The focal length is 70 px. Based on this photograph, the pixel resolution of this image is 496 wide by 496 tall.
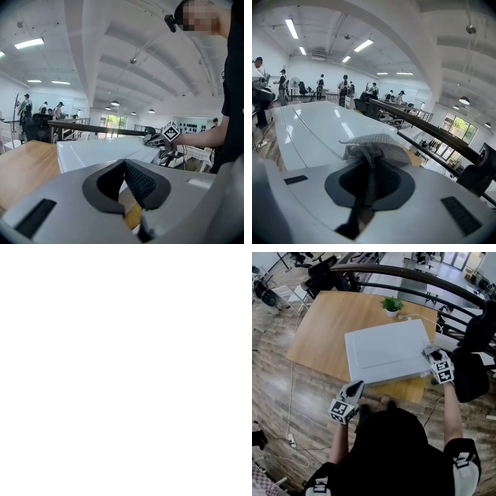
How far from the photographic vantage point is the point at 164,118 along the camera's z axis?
5.074m

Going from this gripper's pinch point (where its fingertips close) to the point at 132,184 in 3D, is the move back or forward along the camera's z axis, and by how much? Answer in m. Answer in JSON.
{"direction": "back", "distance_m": 0.037}

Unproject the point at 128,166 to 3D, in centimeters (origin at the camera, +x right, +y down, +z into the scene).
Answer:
(0.8, 6.0, 8.7)

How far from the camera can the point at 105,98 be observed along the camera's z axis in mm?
5881

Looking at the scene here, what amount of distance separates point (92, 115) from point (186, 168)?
22.029ft

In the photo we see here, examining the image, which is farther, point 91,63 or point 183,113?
point 183,113

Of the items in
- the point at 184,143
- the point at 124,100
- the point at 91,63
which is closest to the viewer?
the point at 184,143

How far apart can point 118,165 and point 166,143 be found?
354mm

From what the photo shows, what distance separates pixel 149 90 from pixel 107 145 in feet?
17.047

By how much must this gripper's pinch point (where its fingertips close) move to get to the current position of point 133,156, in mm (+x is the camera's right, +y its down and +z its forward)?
(33, 83, 154)

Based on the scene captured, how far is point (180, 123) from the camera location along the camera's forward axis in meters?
4.885

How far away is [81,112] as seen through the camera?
4.871 m

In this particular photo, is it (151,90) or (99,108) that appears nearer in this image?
(151,90)

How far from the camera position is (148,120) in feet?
18.820

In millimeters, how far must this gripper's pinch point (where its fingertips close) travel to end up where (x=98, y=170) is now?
57

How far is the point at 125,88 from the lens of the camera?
4.572 m

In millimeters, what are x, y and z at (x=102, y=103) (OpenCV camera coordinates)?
(-1688, -1564, 5945)

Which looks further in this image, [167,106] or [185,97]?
[167,106]

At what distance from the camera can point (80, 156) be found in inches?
7.75

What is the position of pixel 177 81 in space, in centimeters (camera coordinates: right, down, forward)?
(293.8, -219.6, 294.4)

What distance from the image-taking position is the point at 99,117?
5.918m

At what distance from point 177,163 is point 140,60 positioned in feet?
13.039

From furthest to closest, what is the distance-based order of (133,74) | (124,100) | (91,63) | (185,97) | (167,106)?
(124,100) → (167,106) → (185,97) → (133,74) → (91,63)

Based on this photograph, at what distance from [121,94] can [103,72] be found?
2.174 metres

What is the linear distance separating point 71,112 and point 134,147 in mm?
5556

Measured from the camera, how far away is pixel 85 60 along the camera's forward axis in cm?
114.8

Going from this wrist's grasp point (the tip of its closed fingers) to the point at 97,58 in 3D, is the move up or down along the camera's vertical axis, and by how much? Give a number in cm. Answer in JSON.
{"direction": "up", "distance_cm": 259.4}
